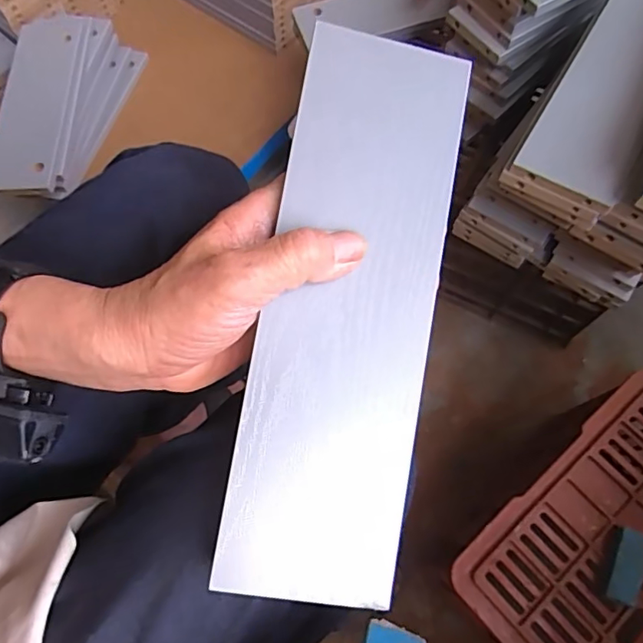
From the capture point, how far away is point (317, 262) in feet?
0.75

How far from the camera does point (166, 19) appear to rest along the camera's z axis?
85.6 centimetres

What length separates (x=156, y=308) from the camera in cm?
23.2

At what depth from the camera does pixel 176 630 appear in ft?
0.82

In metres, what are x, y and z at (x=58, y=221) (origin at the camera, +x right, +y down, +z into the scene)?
(-0.161, -0.062, 0.324)

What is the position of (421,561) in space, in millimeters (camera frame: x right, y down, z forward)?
(130, 311, 683)

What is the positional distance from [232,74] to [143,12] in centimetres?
16.9

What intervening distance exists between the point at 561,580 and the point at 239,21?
843 mm

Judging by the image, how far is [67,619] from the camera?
0.27 meters

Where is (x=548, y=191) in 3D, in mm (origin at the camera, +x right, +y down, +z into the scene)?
(181, -104, 422)

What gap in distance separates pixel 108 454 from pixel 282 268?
0.24 meters

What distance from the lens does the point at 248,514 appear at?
0.23 m

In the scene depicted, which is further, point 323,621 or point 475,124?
point 475,124

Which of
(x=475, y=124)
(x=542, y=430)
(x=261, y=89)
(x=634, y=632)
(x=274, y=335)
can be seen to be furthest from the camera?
(x=261, y=89)

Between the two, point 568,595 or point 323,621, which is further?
point 568,595

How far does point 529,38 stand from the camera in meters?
0.54

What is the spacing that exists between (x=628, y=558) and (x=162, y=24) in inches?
37.54

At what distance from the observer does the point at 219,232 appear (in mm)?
244

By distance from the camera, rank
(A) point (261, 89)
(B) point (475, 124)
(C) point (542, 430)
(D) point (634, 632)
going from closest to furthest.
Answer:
(D) point (634, 632), (B) point (475, 124), (C) point (542, 430), (A) point (261, 89)

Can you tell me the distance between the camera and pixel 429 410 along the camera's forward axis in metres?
0.75

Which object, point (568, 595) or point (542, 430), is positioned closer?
point (568, 595)

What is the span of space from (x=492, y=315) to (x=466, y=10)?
16.54 inches

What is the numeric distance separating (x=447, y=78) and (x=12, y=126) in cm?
69.2
